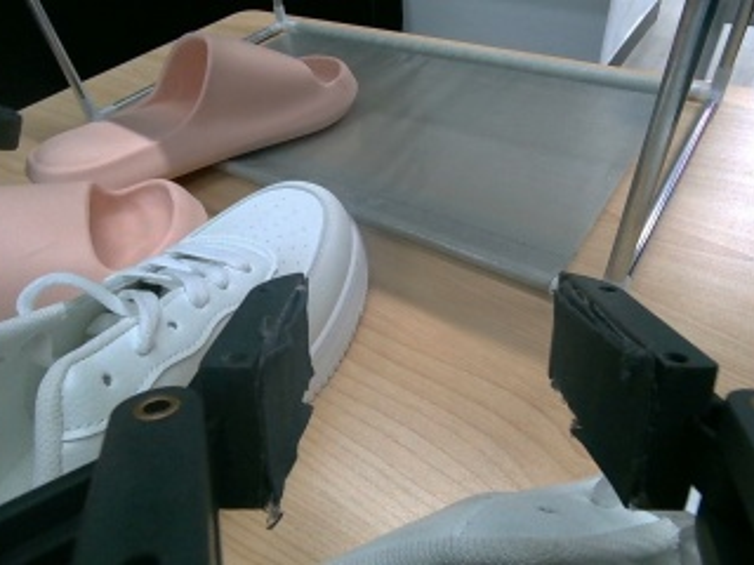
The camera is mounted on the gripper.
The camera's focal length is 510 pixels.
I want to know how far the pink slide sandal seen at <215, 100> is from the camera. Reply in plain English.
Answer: Relative to the camera, the pink slide sandal seen at <215, 100> sits at a depth of 14.7 inches.
